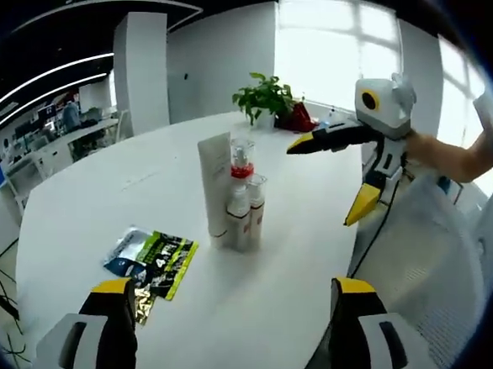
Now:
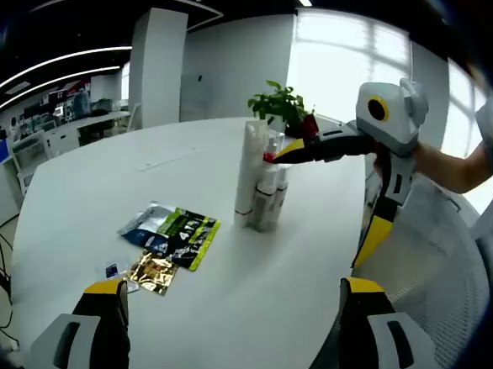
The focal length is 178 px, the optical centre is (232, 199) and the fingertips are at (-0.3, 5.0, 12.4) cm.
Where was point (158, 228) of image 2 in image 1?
[136, 256]
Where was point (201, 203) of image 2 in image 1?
[179, 224]
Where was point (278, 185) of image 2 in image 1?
[251, 204]
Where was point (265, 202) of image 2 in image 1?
[238, 224]
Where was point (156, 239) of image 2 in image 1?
[135, 267]
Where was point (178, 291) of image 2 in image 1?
[157, 321]
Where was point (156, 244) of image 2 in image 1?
[135, 273]
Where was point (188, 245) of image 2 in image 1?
[165, 272]
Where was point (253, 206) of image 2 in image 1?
[227, 227]
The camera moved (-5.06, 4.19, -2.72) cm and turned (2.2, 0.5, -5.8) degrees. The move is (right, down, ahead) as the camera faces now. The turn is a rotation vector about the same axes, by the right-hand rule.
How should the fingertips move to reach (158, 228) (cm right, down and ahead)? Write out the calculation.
Same point in image 1: (136, 256)
Lens distortion: too large to triangulate
Estimated depth ≈ 29.7 cm
Right of the camera ≈ -13.3 cm
Down from the camera ≈ 5.1 cm
From the fingertips = (right, down, depth) - fingertips = (-13.3, 5.1, 29.7) - (-0.3, 5.0, 12.4) = (-13.0, 0.1, 17.3) cm
Would closing now pinch that exact spot? no
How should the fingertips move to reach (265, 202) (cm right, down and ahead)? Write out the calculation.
Same point in image 1: (238, 224)
Lens distortion: small
Without the rotation = (238, 224) rotated by (-2.2, -0.5, 5.8) degrees = (234, 231)
Disparity in x = 234 - 265 = -31 px
Pixels from centre = 234 - 232 = 2 px
Depth = (focal length × move right - pixels from centre × move ahead) / disparity = (178 × (-5.06) - 2 × (-2.72)) / (-31) = (-900.68 - (-5.44)) / (-31) = -895.24 / (-31) = 28.9 cm
Right of the camera = (x - centre x) × depth / focal length = (265 - 232) × 28.9 / 178 = 5.4 cm
Down from the camera = (y - centre y) × depth / focal length = (202 - 199) × 28.9 / 178 = 0.5 cm
From the fingertips = (right, down, depth) - fingertips = (5.4, 0.5, 28.9) - (-0.3, 5.0, 12.4) = (5.7, -4.5, 16.5) cm
Would closing now pinch that exact spot? no
